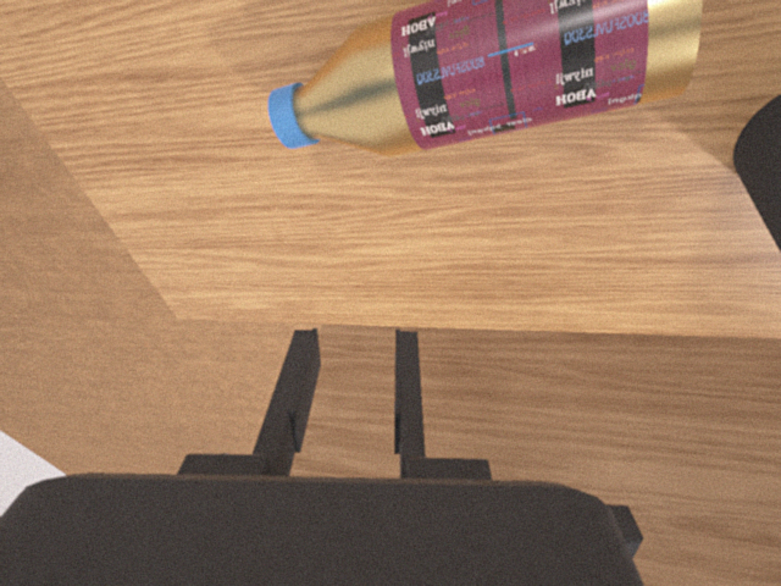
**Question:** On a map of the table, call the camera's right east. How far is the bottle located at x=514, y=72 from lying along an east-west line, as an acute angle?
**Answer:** Around 18 deg

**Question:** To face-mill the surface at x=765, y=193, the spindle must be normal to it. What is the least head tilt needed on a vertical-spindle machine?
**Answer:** Around 87 deg

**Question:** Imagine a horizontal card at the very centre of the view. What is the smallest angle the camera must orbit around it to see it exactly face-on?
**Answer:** Around 46 deg

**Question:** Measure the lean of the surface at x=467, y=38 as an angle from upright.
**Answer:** Around 53 deg

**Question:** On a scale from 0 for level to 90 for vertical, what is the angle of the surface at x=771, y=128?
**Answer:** Around 87 deg

